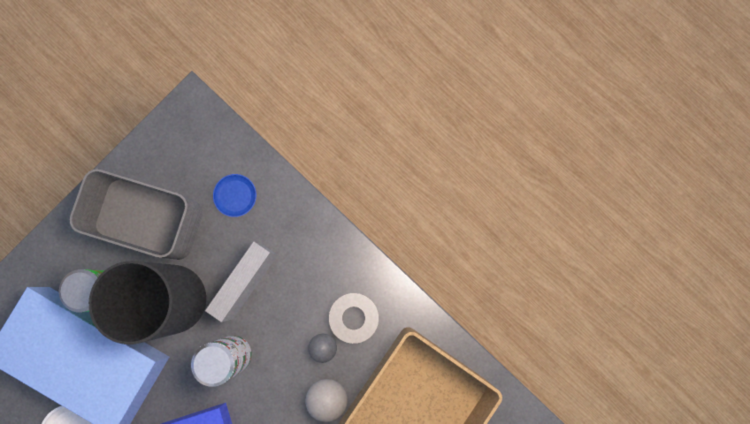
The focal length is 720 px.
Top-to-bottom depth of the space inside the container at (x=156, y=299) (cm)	17.3 cm
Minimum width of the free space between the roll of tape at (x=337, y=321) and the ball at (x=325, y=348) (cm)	0.5 cm
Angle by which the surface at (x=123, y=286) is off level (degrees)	90 degrees
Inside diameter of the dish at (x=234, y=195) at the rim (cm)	5.9 cm
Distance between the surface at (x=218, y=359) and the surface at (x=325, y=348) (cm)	15.5 cm
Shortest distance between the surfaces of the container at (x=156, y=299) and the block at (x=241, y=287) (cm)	1.9 cm
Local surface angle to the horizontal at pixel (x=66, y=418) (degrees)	0 degrees
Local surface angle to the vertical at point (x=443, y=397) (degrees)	90 degrees
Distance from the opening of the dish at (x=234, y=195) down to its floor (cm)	0.7 cm
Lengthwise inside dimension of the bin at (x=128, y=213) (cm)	13.8 cm
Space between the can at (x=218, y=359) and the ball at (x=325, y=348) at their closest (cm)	8.1 cm
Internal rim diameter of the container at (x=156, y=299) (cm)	9.2 cm
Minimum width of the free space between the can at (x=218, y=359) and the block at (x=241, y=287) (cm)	2.3 cm
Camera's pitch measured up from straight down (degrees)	6 degrees
